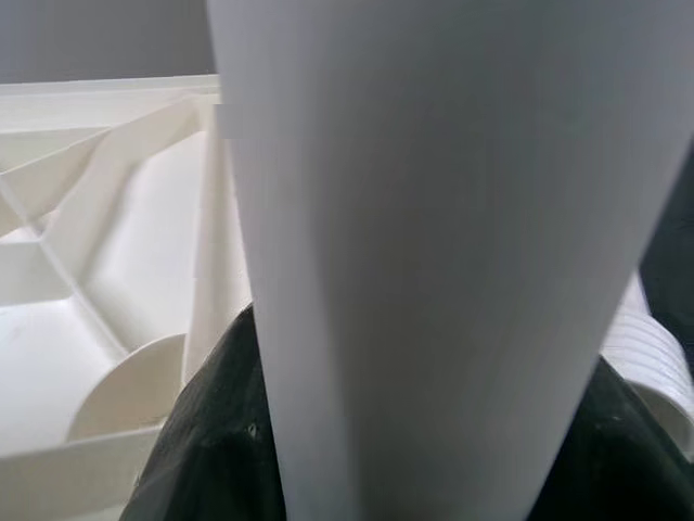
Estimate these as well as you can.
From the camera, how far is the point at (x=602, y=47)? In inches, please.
1.6 in
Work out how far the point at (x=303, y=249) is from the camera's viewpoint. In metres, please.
0.052 m
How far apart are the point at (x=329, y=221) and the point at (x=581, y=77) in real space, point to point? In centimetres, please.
2.9 cm
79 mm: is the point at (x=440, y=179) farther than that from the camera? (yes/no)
No
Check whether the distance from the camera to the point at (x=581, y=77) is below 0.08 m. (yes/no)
Yes
